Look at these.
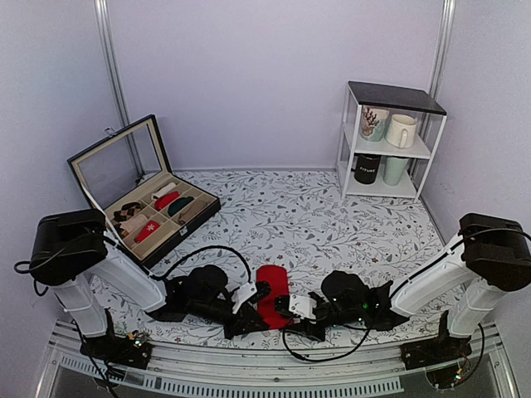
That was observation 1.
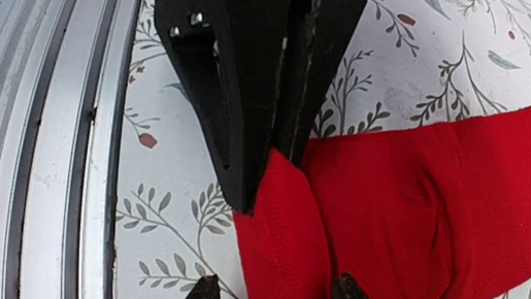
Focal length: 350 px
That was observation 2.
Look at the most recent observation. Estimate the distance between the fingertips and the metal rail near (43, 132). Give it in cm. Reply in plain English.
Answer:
Straight-line range from the fingertips to the metal rail near (43, 132): 12.3 centimeters.
